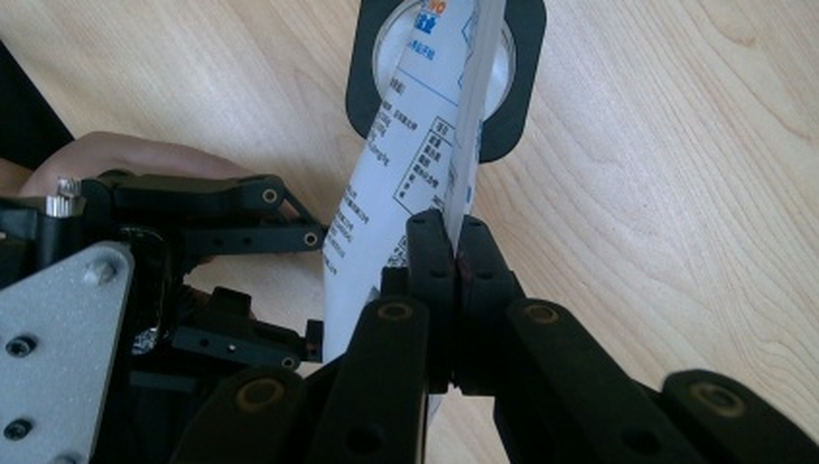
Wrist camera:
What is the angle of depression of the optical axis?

roughly 82 degrees

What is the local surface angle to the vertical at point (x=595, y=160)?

roughly 90 degrees

